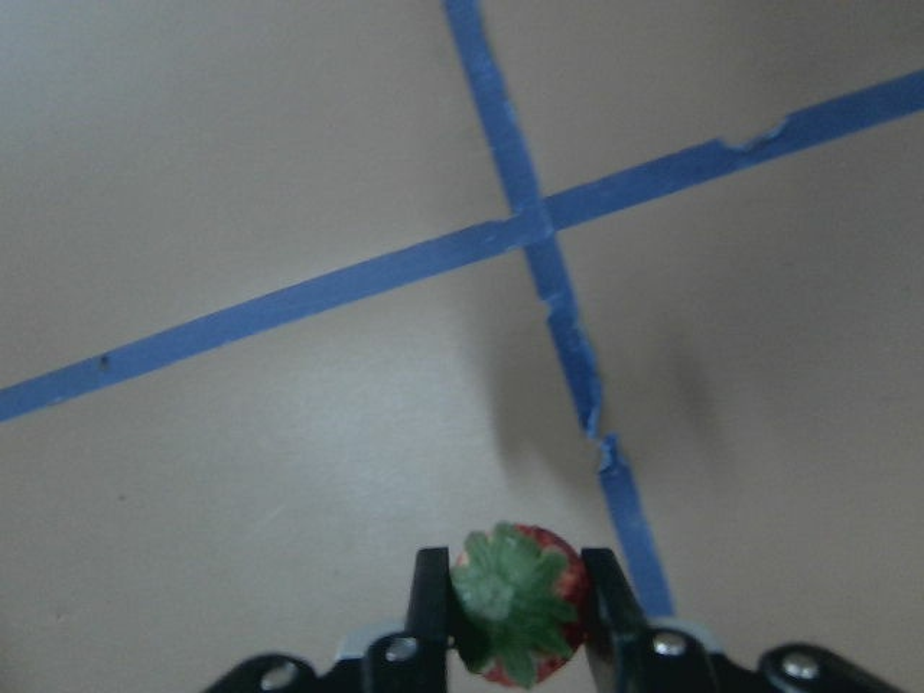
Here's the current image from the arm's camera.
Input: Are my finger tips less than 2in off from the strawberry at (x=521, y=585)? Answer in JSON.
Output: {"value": true}
